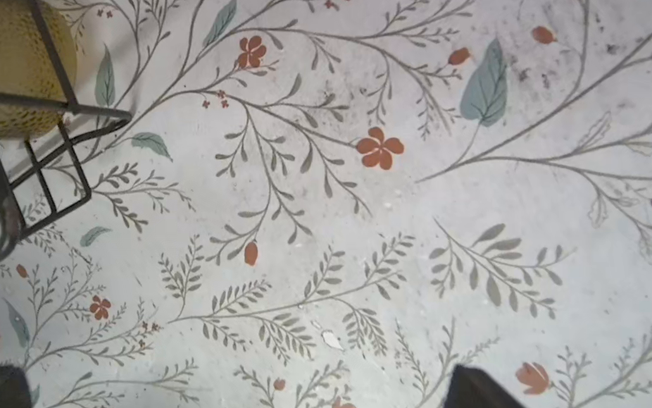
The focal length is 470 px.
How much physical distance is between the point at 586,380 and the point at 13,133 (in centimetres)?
26.9

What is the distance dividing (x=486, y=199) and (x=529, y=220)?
1.7 centimetres

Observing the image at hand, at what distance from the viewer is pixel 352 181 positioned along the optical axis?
0.736 ft

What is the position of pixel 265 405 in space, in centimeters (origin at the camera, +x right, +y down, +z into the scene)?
(-3.2, 9.2, 25.1)

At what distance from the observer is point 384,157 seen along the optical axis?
0.220 m

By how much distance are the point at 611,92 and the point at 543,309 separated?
84 millimetres

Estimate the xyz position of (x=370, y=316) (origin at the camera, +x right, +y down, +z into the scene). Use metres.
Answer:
(0.018, 0.046, 0.232)

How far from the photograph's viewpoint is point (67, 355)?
277mm

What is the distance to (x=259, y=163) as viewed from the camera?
232 millimetres

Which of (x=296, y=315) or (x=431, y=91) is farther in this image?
(x=296, y=315)

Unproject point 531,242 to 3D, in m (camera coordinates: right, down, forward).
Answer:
(0.080, 0.012, 0.213)

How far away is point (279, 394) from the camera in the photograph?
0.816ft

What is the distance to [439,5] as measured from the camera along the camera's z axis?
0.671 feet

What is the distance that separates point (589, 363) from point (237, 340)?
0.150 metres

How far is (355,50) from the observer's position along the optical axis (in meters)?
0.215

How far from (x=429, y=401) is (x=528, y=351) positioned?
0.046 meters

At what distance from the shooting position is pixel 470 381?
0.099m

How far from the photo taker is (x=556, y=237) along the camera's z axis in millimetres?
211

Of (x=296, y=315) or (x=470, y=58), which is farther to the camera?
(x=296, y=315)

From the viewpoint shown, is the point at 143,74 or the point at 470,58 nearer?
the point at 470,58

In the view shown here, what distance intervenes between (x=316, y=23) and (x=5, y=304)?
10.03 inches
